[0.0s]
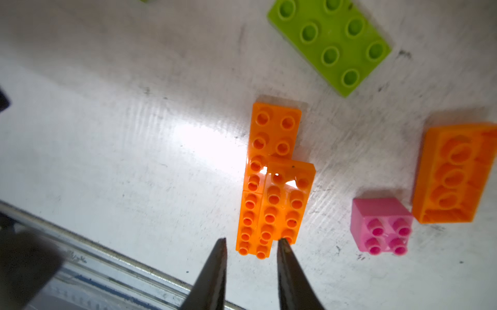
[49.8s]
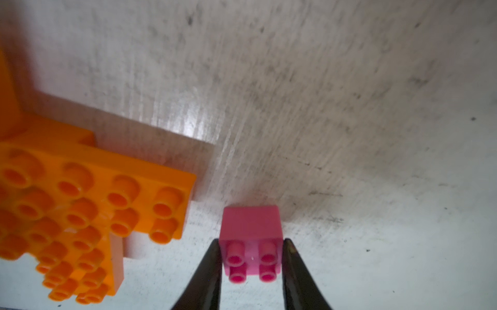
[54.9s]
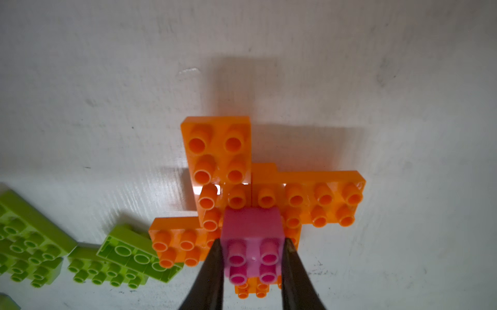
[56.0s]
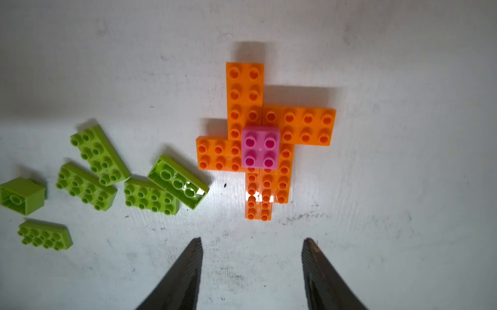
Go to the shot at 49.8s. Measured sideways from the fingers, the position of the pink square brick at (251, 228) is 1 millimetre to the left.
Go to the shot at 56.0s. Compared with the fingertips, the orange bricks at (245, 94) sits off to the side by 7 millimetres to the left.
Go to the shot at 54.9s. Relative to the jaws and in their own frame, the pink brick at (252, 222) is 0 millimetres to the left, 14 millimetres up and 5 millimetres forward.
